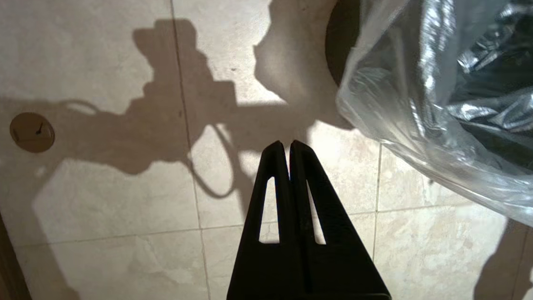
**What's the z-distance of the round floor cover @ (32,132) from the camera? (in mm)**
I'd say 445 mm.

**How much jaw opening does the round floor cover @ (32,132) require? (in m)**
It's about 0.060 m across.

